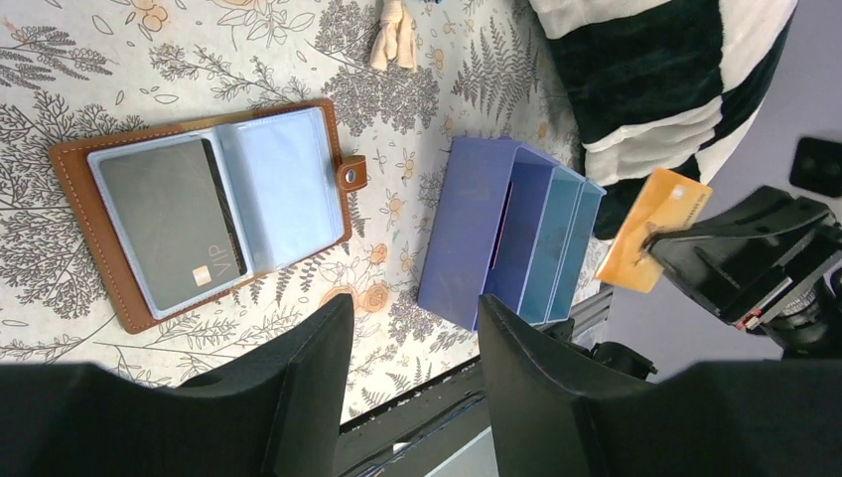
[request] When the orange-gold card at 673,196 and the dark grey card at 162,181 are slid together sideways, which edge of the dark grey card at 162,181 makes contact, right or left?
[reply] right
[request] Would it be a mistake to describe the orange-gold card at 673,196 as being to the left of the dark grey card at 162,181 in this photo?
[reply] yes
